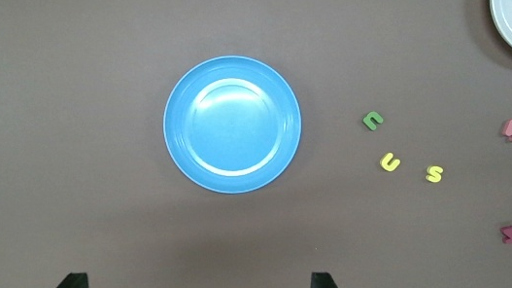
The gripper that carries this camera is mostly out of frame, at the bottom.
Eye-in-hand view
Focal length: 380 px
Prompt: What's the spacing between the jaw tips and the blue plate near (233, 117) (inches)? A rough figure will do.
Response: It's 16 in.

